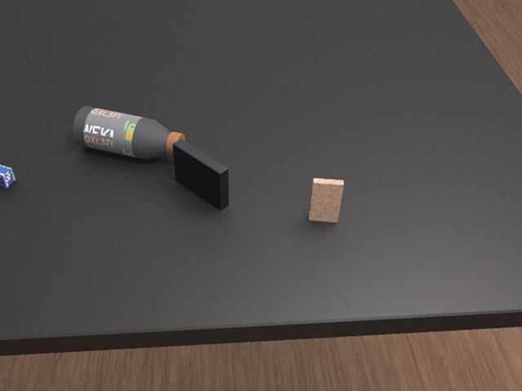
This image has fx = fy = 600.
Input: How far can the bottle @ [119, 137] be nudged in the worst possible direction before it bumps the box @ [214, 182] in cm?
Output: 1.6 cm
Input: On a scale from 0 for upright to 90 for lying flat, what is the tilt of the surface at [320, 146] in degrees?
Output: 90 degrees
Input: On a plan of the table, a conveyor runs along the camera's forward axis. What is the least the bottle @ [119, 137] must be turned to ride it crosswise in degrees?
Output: 16 degrees
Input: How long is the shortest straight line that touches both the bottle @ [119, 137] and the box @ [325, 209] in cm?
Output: 17.7 cm
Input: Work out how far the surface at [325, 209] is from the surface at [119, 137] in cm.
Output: 26.5 cm
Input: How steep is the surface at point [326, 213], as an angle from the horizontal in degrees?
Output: 90 degrees
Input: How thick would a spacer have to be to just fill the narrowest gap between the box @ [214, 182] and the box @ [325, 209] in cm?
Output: 9.4 cm
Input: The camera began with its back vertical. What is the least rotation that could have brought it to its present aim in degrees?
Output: 42 degrees
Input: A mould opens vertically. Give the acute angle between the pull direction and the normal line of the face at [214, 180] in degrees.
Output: 90 degrees
